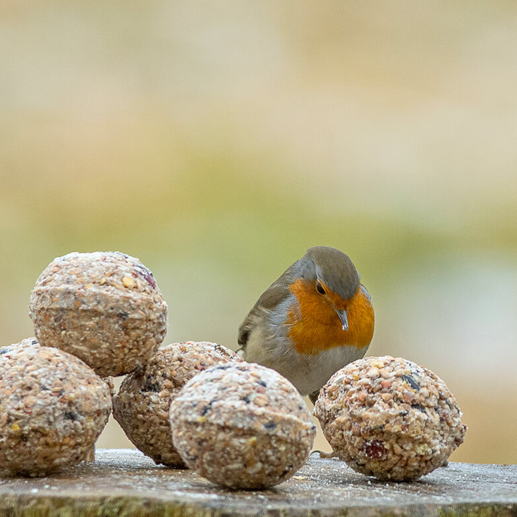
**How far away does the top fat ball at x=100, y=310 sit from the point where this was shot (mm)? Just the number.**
499

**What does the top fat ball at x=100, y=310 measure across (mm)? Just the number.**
55

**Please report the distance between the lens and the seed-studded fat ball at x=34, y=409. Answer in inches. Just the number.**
18.7

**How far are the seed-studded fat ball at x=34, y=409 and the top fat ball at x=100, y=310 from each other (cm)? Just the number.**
5.0

